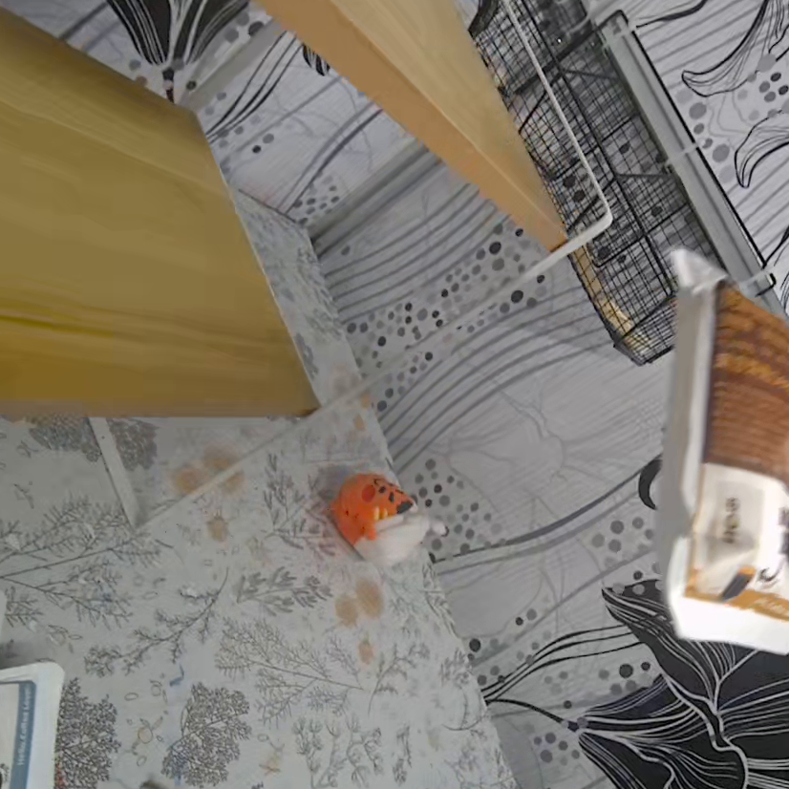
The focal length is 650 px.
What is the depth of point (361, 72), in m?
0.160
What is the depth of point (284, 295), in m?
0.732
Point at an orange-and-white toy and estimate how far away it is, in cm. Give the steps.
Position in the image: (380, 520)
Edges: (341, 488), (415, 550)
Size in pixels = √((415 - 341)² + (550 - 488)²) = 97 px
True size ≈ 9.0 cm
Distance from the camera = focal length · true size / size in pixels = 650 · 9.0 / 97 = 60.3 cm
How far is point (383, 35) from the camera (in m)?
0.169
